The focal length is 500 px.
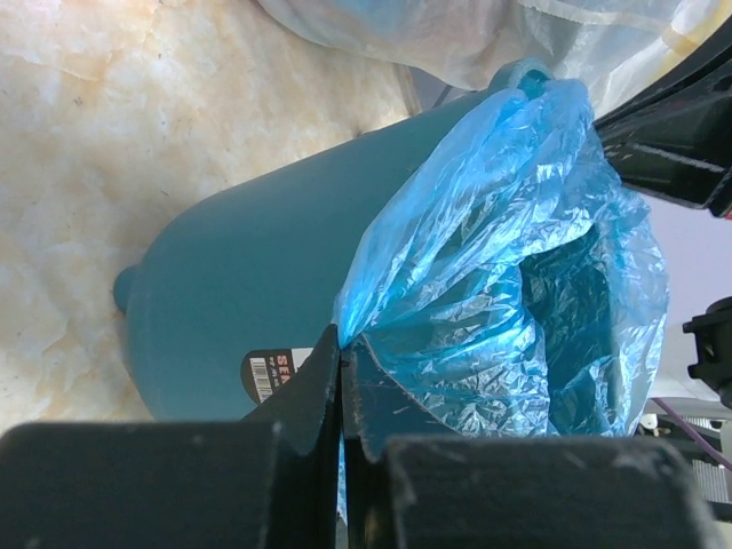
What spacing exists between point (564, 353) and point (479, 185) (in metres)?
0.09

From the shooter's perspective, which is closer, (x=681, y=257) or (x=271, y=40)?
(x=271, y=40)

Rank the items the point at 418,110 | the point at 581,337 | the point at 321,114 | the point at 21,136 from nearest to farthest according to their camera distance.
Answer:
the point at 581,337
the point at 21,136
the point at 321,114
the point at 418,110

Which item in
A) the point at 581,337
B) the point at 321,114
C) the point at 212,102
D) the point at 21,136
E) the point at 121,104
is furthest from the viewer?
the point at 321,114

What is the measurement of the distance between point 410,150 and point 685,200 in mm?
166

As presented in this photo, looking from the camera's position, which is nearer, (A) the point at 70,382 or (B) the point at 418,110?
(A) the point at 70,382

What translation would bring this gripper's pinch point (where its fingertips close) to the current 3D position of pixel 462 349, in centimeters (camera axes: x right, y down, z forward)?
(3.8, 0.5, 1.0)

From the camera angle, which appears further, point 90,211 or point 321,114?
point 321,114

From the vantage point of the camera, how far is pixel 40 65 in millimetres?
304

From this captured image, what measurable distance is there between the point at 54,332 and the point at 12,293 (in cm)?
3.4

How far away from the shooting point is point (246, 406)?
0.800 feet

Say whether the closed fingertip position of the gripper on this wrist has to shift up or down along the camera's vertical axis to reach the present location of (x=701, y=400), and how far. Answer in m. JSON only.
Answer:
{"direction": "down", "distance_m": 0.101}

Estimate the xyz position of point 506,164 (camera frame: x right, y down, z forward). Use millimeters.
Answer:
(46, -37, 166)

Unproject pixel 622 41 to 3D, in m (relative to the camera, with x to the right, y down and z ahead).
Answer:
(0.224, -0.204, 0.439)

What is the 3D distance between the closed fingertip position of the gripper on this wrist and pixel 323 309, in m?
0.05

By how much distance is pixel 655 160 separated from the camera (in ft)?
0.87

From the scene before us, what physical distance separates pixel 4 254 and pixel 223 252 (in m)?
0.14

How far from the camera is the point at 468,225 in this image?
15.9 centimetres

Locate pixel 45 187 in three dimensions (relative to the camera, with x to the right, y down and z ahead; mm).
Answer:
(-202, -55, 299)

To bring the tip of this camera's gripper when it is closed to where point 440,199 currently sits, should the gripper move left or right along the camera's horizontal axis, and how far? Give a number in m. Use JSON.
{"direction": "right", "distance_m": 0.029}

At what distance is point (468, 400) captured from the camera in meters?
0.16

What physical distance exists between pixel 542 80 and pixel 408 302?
0.395 ft

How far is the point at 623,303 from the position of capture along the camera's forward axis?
0.20 metres

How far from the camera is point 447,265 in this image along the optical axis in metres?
0.15

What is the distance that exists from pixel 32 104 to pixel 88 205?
6.9 cm

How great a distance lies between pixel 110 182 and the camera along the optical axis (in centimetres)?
33.7

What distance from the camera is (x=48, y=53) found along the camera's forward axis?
30.9cm
